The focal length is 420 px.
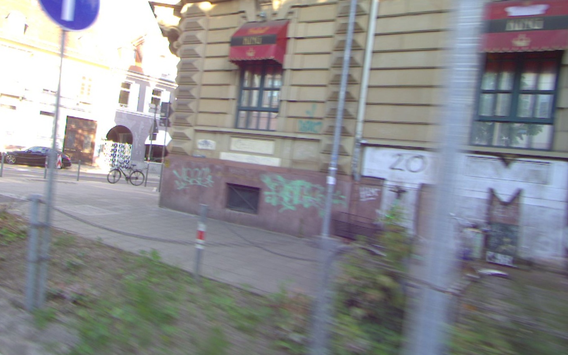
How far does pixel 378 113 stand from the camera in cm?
797

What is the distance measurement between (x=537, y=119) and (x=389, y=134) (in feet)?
7.38

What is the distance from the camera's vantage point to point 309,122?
8.55 m

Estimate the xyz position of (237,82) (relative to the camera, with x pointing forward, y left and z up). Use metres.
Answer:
(9.38, 1.06, 2.07)

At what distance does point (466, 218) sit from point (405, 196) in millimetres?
5775

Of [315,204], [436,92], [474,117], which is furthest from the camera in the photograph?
[315,204]

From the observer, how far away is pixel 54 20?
3.12 metres

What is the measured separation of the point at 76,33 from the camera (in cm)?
332

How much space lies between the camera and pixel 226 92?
944cm

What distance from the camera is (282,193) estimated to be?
28.0 feet

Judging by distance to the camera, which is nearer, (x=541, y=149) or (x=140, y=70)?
(x=541, y=149)

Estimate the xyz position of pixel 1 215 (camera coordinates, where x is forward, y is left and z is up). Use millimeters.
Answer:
(5636, 4057, -534)

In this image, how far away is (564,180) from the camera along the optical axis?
6693 mm

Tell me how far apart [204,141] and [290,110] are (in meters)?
2.31

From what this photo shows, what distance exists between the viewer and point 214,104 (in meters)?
9.59

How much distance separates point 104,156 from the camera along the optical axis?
3403cm

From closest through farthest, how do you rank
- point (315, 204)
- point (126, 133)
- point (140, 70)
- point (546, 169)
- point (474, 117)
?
point (474, 117)
point (546, 169)
point (315, 204)
point (140, 70)
point (126, 133)

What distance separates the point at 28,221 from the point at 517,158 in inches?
312

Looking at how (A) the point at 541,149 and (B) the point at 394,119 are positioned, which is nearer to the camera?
(A) the point at 541,149

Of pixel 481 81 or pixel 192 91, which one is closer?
pixel 481 81

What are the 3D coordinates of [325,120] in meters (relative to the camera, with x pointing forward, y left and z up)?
(8.27, -0.81, 1.08)

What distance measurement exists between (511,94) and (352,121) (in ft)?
8.49

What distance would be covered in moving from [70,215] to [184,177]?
2.86 meters
